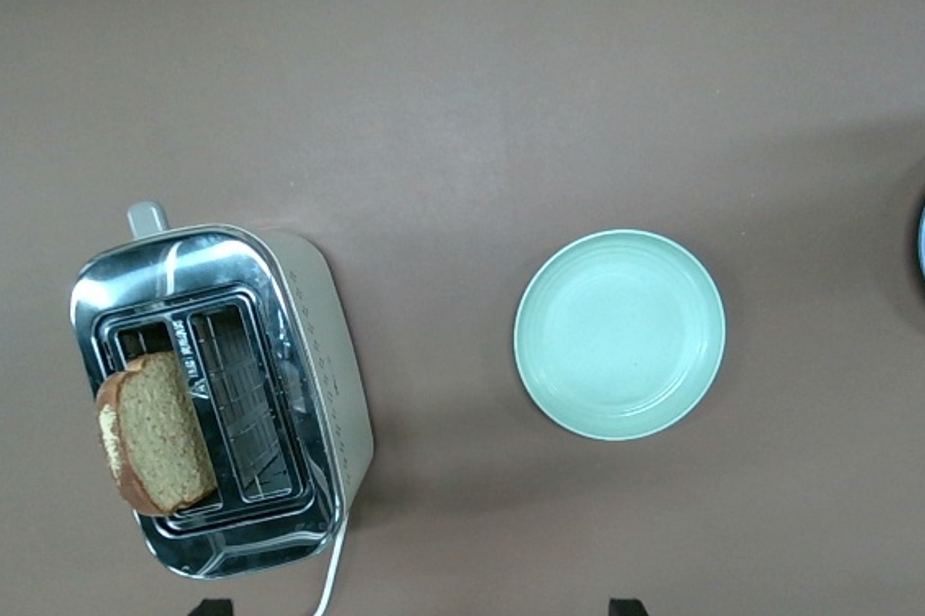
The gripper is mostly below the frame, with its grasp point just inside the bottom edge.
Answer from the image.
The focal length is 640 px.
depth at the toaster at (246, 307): 0.429 meters
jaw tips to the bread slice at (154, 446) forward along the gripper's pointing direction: 0.256 meters
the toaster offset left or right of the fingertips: 0.137 meters left
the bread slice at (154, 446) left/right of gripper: left
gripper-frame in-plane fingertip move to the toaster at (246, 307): 0.137 meters left, 0.083 meters up
